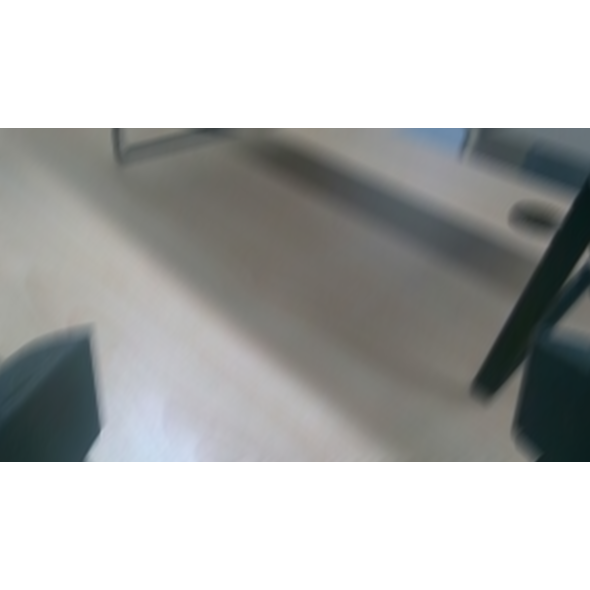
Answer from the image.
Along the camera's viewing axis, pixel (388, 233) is 21.8 inches out.
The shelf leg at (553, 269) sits 11.5 inches from the camera.
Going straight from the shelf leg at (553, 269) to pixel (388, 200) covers 13.8 inches.
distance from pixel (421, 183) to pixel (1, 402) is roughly 26.6 inches
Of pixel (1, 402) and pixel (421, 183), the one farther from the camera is pixel (421, 183).
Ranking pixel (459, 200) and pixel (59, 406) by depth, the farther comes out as pixel (459, 200).
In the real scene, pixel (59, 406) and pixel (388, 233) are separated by 20.0 inches, point to point.
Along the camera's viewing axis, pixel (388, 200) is 24.5 inches out.
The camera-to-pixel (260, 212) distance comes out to 22.3 inches.
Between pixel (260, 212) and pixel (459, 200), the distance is 10.9 inches.
